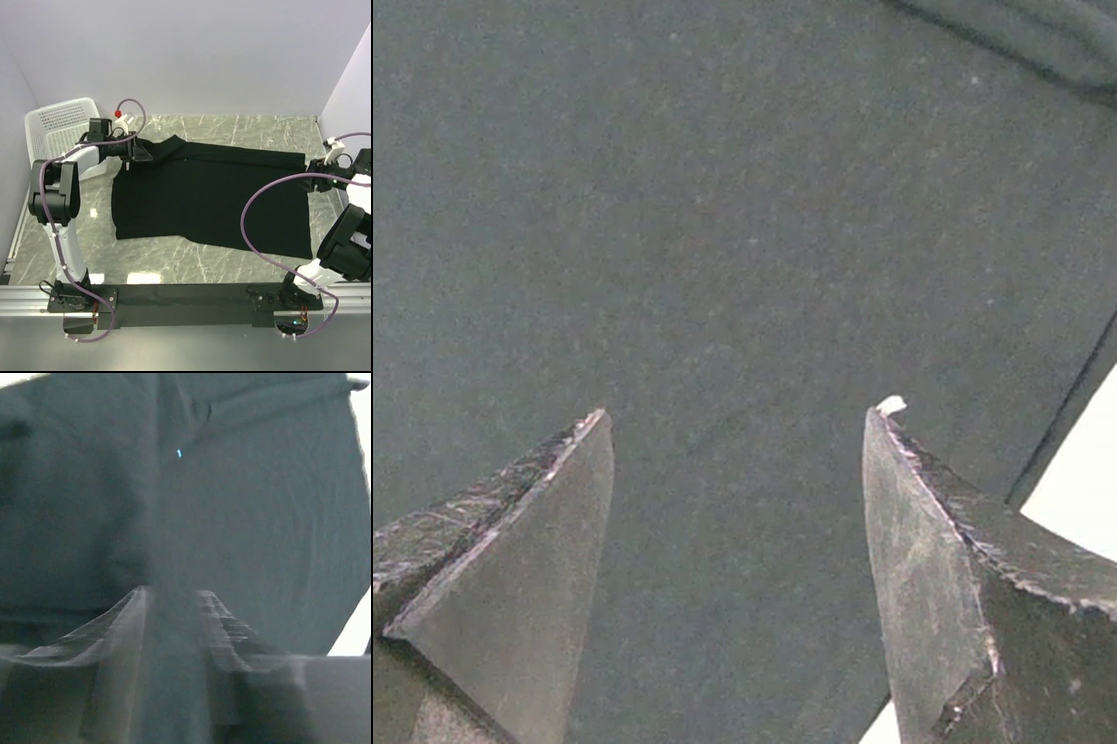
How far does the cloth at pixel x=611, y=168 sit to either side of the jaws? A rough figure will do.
Left 5 centimeters
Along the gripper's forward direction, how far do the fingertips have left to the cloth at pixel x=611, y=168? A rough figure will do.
About 16 centimeters
